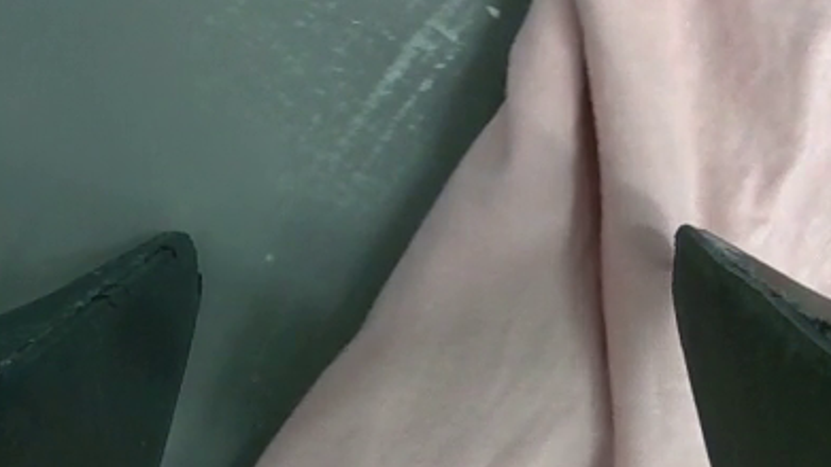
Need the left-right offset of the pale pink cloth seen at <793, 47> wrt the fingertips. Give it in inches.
2.8in to the right

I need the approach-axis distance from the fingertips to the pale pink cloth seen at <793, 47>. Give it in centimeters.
4.0cm

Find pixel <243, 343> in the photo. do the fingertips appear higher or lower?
higher

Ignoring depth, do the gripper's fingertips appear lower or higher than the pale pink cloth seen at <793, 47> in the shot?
lower

